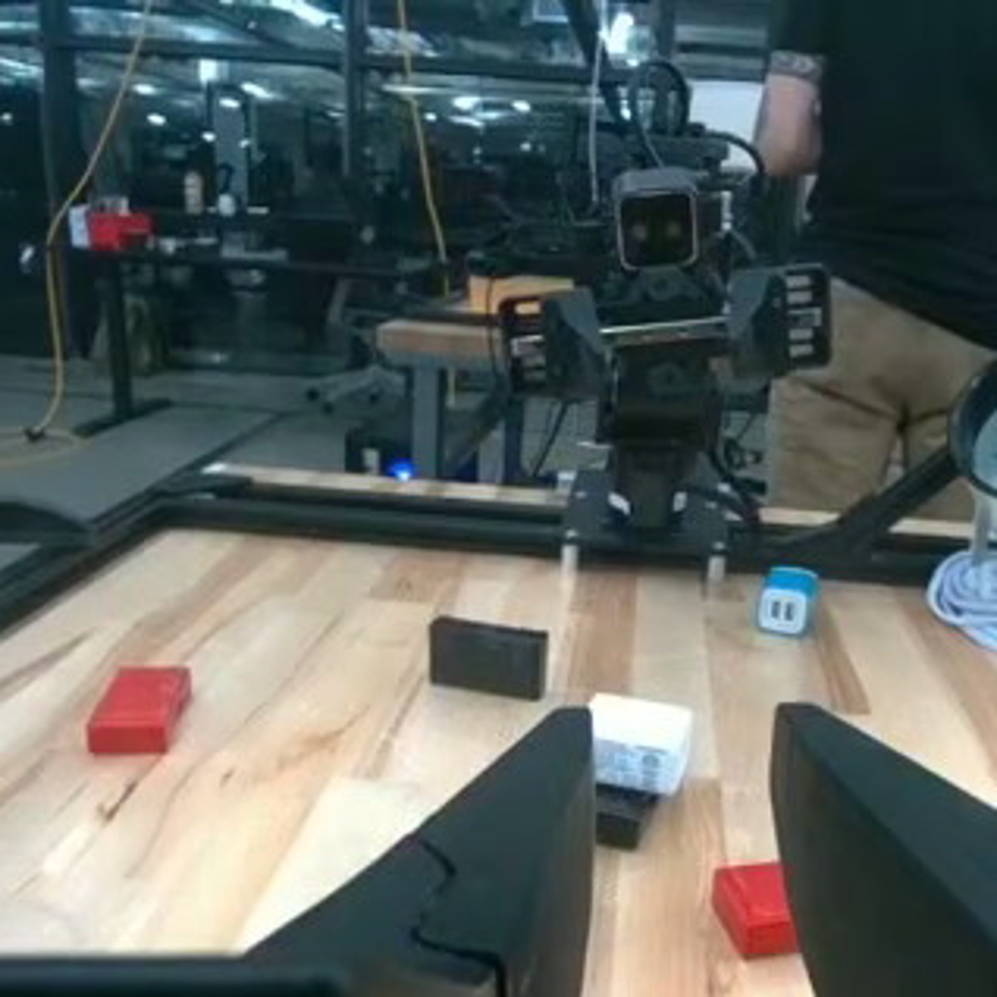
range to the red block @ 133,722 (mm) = 462
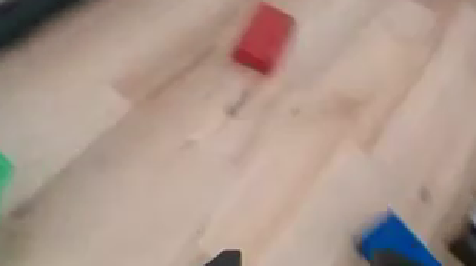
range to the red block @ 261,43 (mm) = 398
